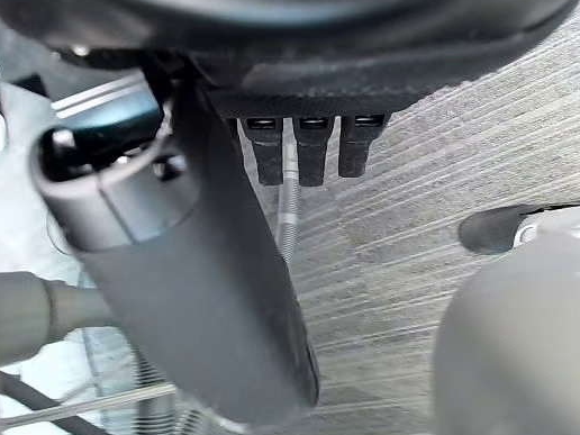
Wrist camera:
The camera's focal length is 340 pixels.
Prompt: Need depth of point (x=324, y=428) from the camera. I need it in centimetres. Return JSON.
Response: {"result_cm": 66.0}

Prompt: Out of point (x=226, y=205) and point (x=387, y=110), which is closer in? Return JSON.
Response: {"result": "point (x=226, y=205)"}

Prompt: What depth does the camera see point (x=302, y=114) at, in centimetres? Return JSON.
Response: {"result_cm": 10.5}

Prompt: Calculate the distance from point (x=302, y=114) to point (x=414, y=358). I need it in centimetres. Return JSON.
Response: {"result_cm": 58.8}

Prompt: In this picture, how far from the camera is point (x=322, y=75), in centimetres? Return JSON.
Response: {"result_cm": 5.5}

